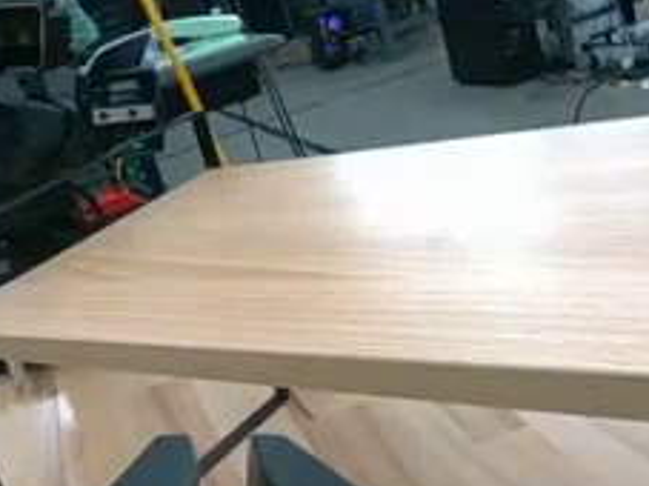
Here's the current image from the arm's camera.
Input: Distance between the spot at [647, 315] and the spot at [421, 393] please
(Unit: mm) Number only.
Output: 55
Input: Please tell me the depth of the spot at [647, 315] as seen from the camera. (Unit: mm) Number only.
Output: 236
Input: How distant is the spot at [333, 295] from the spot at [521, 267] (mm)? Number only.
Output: 56
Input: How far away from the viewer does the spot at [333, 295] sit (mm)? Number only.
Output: 295
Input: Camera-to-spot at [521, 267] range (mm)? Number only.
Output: 285
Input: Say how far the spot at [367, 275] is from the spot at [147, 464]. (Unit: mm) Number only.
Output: 214
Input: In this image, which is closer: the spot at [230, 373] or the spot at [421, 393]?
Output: spot at [421, 393]
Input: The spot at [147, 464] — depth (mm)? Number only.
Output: 93
